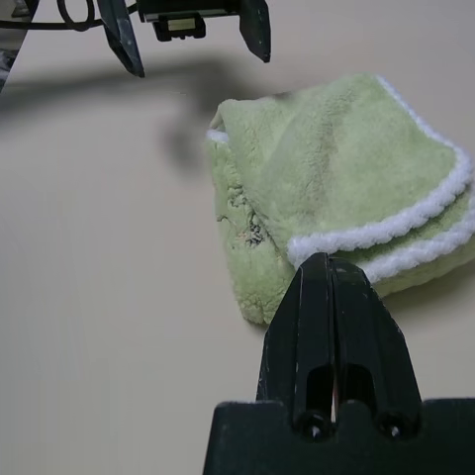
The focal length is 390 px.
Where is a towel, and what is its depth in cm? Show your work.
Position in the image: (332, 168)
Edge pixels: (216, 218), (471, 161)
Apparent span = √((471 - 216)² + (218 - 161)²) = 261 px
Physical span ≈ 13.9 cm
Depth = focal length · physical span / apparent span = 390 · 13.9 / 261 = 20.8 cm
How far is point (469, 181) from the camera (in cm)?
19.9
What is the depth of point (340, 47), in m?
0.431
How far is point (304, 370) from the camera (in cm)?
7.8
